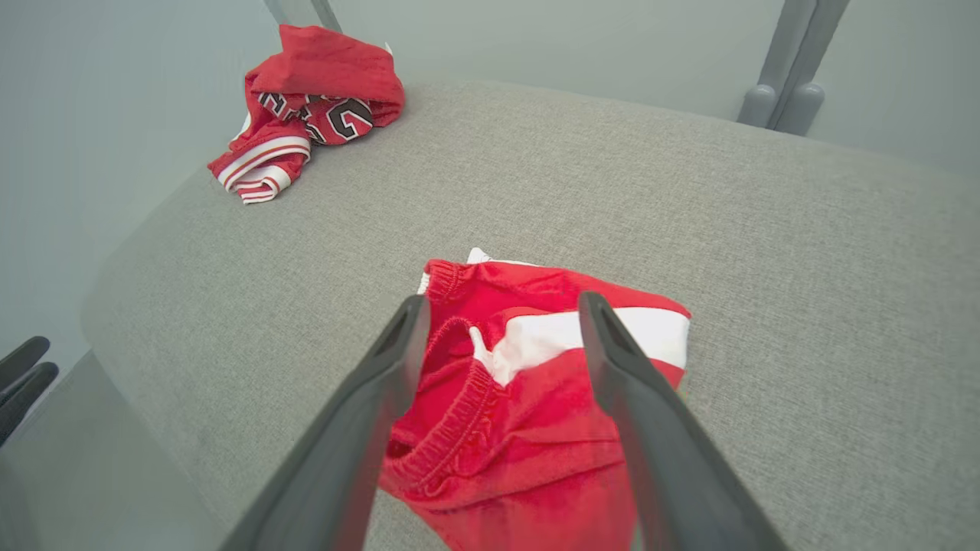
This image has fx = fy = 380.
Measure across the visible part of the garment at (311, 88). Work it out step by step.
True span ≈ 17.9 cm
Opposite edges: (231, 141), (377, 47)
Span in the image = √((377 − 231)² + (141 − 47)²) = 174 px
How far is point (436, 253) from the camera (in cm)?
29.2
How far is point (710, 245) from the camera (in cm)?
25.0
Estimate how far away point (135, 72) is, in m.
0.650
